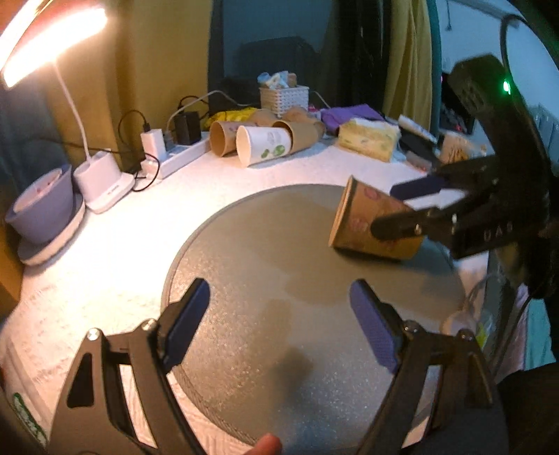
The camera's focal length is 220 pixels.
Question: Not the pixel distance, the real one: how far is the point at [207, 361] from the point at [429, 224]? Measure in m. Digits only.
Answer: 0.180

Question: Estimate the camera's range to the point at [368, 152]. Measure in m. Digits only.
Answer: 0.390

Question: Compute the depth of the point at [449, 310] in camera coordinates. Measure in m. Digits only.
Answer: 0.147

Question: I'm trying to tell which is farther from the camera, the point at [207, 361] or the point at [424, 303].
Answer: point at [424, 303]

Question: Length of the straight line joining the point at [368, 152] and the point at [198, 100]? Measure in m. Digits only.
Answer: 0.361

